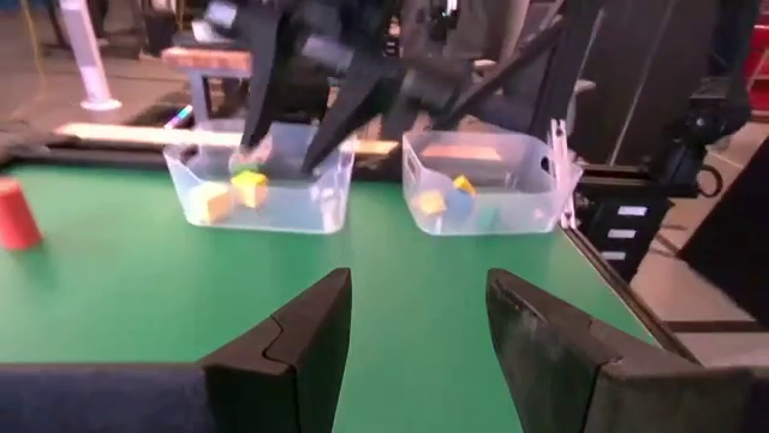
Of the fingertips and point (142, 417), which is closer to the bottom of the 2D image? point (142, 417)
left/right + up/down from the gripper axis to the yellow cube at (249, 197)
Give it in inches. left: 6.1 in, down: 2.5 in
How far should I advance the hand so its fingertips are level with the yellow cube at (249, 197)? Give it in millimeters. roughly 295 mm
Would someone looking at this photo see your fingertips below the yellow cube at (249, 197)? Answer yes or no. yes
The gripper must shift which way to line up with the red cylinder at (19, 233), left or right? left
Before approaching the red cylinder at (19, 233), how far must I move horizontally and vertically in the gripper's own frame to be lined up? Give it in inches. left: 14.2 in, down: 3.2 in
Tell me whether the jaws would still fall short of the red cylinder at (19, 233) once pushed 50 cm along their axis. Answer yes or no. no
